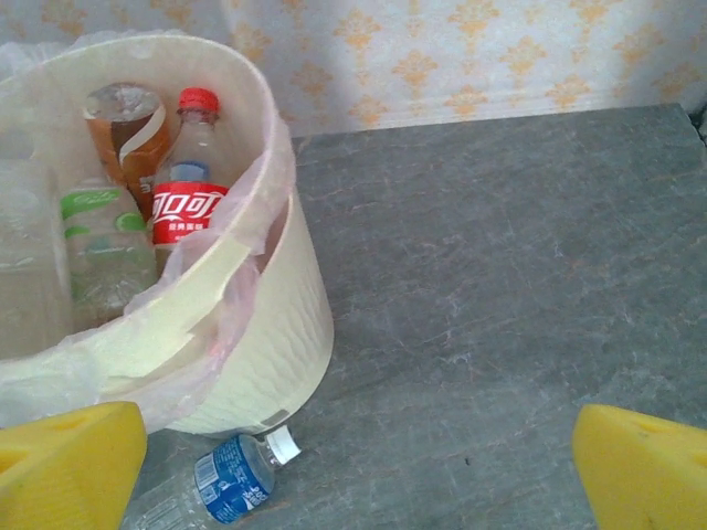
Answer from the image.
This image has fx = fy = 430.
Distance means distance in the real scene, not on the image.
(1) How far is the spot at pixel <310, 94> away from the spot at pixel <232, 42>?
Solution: about 4.8 inches
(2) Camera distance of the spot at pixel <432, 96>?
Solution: about 24.4 inches
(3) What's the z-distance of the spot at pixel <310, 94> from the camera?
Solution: about 24.4 inches
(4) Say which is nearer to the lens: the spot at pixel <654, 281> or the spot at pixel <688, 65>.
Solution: the spot at pixel <654, 281>
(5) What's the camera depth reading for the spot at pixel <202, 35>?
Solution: about 21.6 inches
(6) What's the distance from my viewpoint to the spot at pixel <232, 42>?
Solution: about 21.8 inches
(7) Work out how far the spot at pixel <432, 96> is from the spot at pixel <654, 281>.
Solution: about 14.6 inches
